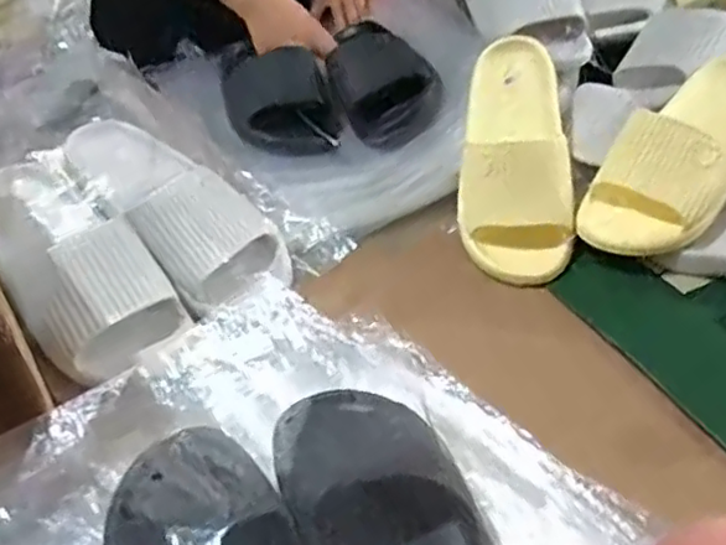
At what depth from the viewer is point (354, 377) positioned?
1.951 feet

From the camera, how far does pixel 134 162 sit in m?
0.78

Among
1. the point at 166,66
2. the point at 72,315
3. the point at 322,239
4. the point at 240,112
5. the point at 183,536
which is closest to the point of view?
the point at 183,536

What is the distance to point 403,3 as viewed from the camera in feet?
3.38

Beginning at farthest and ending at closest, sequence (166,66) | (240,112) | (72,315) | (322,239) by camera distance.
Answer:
(166,66)
(240,112)
(322,239)
(72,315)

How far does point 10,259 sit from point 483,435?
0.43 meters

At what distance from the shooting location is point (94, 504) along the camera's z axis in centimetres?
51.2

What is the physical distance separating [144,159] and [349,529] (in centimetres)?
48.3

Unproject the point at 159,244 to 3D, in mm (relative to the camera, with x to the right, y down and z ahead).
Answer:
(-183, -25, 678)

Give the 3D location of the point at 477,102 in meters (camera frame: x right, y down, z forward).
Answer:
(0.117, -0.174, 0.771)

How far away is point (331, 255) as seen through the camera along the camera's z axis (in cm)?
72.5

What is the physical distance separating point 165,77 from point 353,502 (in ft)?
2.62

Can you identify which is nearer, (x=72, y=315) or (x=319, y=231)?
(x=72, y=315)

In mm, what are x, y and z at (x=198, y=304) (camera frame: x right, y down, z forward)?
(-148, 28, 681)

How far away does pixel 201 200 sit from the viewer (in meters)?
0.70

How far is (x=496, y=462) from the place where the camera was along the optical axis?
53.1 cm

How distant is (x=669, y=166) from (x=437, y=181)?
0.708ft

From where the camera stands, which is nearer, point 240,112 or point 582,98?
point 582,98

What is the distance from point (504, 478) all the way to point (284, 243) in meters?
0.32

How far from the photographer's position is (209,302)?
68.2 cm

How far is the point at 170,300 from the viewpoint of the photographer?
26.46 inches

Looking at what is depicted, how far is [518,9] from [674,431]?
0.55 metres

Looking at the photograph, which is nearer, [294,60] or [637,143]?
[637,143]
